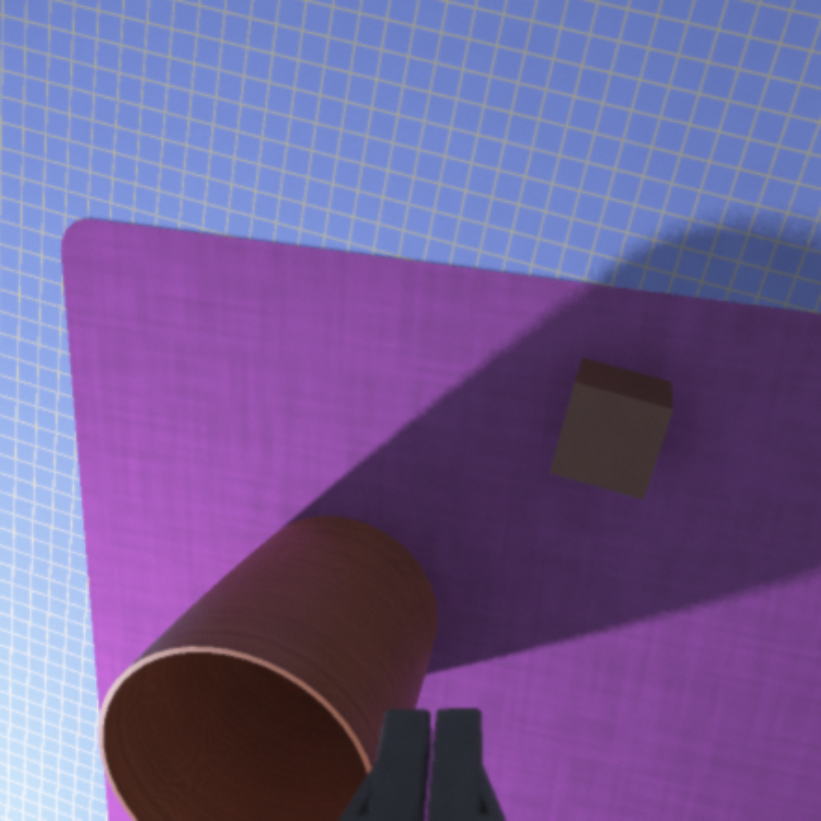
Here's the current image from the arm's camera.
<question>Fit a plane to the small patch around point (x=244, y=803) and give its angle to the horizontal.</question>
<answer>87°</answer>
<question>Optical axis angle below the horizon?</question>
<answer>64°</answer>
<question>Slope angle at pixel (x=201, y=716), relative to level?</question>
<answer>86°</answer>
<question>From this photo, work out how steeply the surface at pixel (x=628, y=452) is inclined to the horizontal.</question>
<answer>0°</answer>
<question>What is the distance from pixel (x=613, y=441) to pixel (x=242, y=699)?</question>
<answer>19.8cm</answer>
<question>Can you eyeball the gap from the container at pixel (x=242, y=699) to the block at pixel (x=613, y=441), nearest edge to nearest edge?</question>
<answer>8.1cm</answer>
